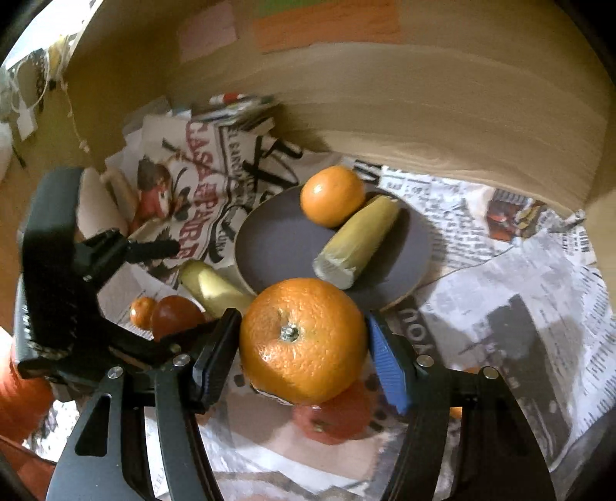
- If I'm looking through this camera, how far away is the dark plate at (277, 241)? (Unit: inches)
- Somewhere near 9.9 inches.
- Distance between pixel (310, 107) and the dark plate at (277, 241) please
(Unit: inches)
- Looks like 8.3 inches.
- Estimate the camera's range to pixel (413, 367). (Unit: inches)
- The camera is 2.7 inches from pixel (413, 367).
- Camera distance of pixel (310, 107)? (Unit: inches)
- 11.8 inches or so.
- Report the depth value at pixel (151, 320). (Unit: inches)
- That's 6.5 inches.
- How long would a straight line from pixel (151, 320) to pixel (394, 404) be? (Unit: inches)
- Just about 7.3 inches.
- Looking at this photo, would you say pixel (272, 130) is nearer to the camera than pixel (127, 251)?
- No
